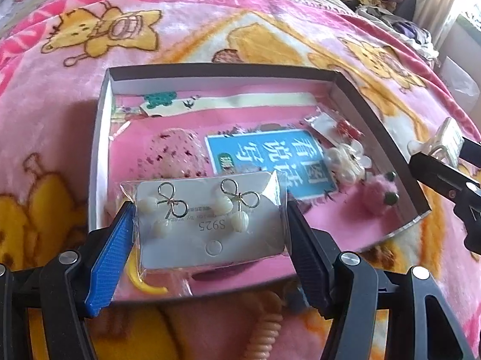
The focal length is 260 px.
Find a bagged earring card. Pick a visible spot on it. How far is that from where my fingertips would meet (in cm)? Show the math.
Where the fingertips would meet: pixel (207, 211), depth ≈ 13.1 cm
Bagged earring card: pixel (208, 220), depth ≈ 10.8 cm
Forward = object depth - fingertip depth = 10.8 - 13.1 = -2.3 cm
Right of the fingertips ≈ 0.1 cm
Down from the fingertips ≈ -0.2 cm
Distance = √(forward² + right² + down²) = √((-2.3)² + 0.1² + (-0.2)²) = 2.3 cm
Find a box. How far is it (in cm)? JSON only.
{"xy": [379, 127], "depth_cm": 26.7}
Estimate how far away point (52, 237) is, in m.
0.17
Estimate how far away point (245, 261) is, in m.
0.10
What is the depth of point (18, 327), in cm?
4.7
